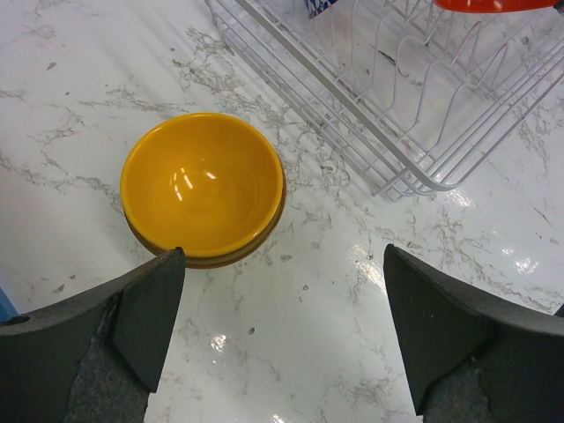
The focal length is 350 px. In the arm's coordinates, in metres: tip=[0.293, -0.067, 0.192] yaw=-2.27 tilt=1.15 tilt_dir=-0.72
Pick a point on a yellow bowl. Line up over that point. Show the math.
Yellow bowl: pixel (203, 185)
Going straight down, the gripper lands at: (278, 284)
Offset right in the image ≈ -0.060 m
Offset up in the image ≈ 0.072 m
Image right, in the arm's axes = (cos(yaw), sin(yaw)) = (cos(-2.27), sin(-2.27)) = (-0.644, -0.765)
Image up, in the arm's axes = (-sin(yaw), cos(yaw)) = (0.765, -0.644)
Move = offset right · image right + offset up · image up = -0.060 · (-0.644, -0.765) + 0.072 · (0.765, -0.644) = (0.094, 0.000) m
Target = tip + move = (0.293, -0.067) + (0.094, 0.000) = (0.387, -0.067) m
Length of the move = √(0.094² + 0.000²) = 0.094 m
Lined up before the move (within 0.02 m)? 0.094 ≥ 0.02, so no
